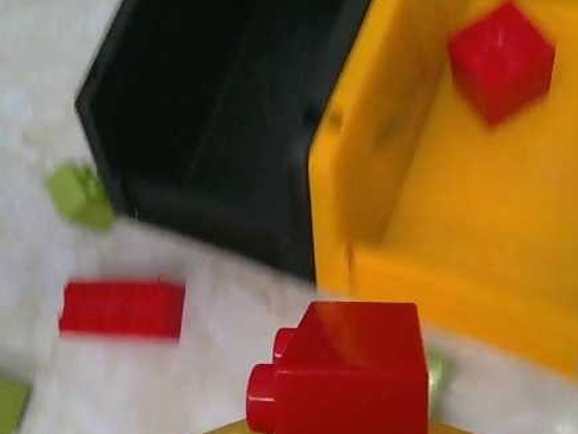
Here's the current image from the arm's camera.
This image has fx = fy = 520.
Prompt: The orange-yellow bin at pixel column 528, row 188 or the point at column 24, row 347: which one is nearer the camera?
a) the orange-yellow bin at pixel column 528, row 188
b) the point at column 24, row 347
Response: a)

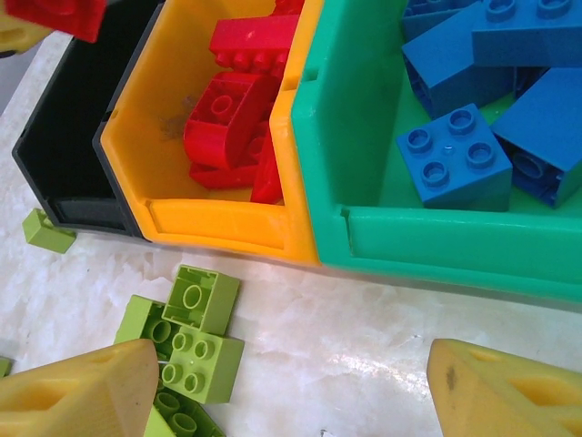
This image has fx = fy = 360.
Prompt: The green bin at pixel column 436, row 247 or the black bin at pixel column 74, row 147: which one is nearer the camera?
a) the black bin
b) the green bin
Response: b)

